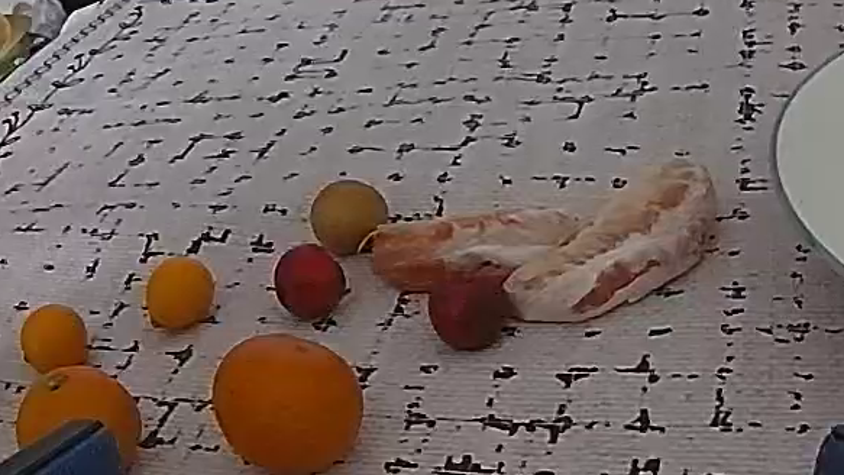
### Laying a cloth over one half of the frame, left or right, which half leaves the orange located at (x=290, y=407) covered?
left

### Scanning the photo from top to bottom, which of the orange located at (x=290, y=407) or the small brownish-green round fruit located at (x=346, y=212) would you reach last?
the orange

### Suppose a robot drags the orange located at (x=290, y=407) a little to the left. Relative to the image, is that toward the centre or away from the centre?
away from the centre

